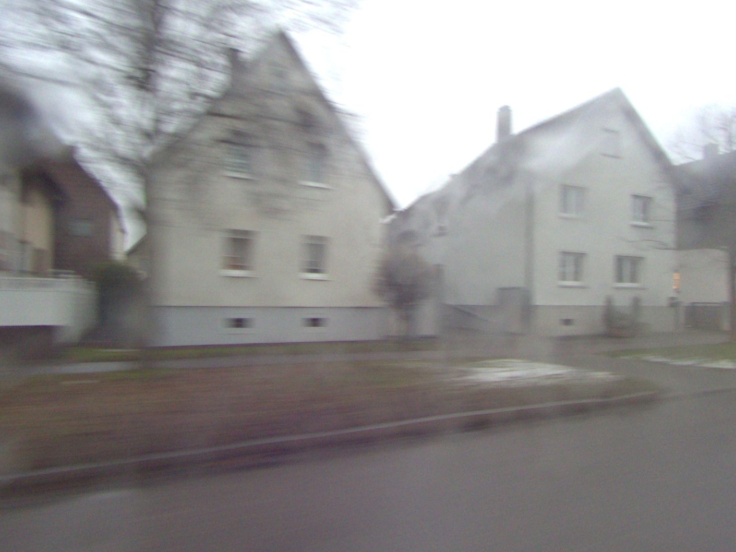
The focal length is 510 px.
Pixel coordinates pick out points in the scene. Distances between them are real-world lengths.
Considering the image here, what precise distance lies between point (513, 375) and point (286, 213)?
32.2 ft

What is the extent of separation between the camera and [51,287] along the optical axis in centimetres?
1150

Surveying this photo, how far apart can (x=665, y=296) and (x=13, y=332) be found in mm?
24855

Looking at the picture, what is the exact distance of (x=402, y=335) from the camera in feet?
48.9

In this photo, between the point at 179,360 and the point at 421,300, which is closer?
the point at 179,360

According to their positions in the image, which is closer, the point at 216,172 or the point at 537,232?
the point at 216,172

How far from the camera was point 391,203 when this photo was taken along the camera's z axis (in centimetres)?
1787

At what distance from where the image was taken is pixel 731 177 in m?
14.8

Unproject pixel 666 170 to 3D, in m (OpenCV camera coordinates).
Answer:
(13.71, -4.61, 23.70)

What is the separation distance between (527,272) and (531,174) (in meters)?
3.76

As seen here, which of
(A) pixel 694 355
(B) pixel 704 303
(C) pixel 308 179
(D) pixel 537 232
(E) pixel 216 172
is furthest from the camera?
(B) pixel 704 303

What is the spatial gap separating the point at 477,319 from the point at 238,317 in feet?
39.2

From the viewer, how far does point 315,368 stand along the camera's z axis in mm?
7961

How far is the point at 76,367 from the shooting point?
7.49m

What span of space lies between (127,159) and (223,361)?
3.51 meters

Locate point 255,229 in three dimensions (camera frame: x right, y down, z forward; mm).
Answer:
(-3381, -1334, 15473)

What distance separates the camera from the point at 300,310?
16.1 meters

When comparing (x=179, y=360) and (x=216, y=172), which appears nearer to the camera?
(x=179, y=360)

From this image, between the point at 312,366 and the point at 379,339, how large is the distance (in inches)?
258

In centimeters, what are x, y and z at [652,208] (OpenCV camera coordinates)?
(1292, -291, 2342)

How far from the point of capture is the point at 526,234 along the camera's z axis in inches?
809

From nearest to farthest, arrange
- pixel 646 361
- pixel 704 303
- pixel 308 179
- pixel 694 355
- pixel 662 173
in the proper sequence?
pixel 646 361, pixel 694 355, pixel 308 179, pixel 662 173, pixel 704 303

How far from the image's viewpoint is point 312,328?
52.5 ft
